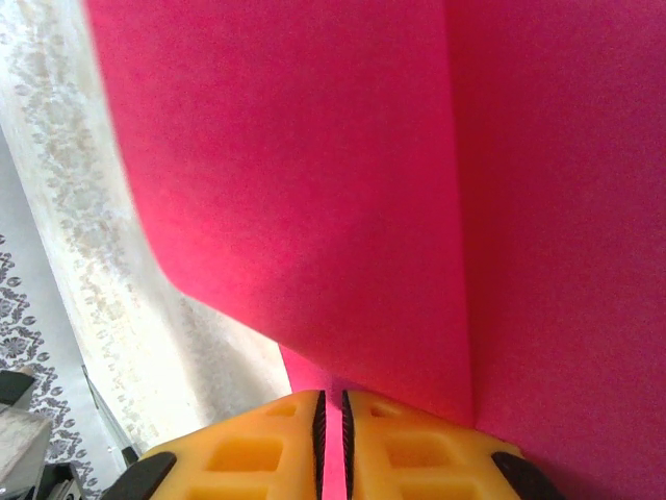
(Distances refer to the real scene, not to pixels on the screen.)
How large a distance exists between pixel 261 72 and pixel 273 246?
0.038 m

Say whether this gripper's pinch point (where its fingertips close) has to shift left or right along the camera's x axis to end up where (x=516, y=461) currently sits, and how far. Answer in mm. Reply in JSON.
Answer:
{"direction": "right", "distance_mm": 27}

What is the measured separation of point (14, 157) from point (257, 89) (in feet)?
1.729

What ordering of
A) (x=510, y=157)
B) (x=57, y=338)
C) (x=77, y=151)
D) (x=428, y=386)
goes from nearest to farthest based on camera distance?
(x=510, y=157), (x=428, y=386), (x=77, y=151), (x=57, y=338)

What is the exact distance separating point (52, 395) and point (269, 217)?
0.682 metres

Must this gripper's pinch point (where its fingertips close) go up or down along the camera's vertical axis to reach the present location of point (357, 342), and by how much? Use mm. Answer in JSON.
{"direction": "up", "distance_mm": 17}

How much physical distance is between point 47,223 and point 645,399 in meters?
0.504

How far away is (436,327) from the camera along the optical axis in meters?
0.069

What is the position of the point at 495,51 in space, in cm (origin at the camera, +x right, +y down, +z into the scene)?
(1.9, -2.4, 4.7)

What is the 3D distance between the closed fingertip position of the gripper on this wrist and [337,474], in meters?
0.026

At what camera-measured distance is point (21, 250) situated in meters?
0.542

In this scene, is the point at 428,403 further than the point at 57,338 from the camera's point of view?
No

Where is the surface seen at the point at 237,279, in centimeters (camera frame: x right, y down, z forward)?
(-2.7, 0.7, 11.6)

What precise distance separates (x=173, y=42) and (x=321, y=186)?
6.1 cm

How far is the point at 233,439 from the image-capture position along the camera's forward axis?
0.228ft

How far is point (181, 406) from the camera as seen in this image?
22.4cm

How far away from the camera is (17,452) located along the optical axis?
0.271ft

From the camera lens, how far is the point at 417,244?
0.066m

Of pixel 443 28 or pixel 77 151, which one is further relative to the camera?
pixel 77 151

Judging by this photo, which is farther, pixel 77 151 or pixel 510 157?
pixel 77 151

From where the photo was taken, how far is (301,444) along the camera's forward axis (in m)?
0.066

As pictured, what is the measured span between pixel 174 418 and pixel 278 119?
229mm

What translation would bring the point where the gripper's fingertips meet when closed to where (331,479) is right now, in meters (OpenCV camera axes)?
(-0.001, 0.025, 0.016)

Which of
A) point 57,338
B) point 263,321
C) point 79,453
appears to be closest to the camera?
point 263,321

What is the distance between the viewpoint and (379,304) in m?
0.077

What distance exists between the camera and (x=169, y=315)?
188 millimetres

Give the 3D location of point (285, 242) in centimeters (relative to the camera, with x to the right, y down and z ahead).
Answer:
(-1.1, -0.3, 9.2)
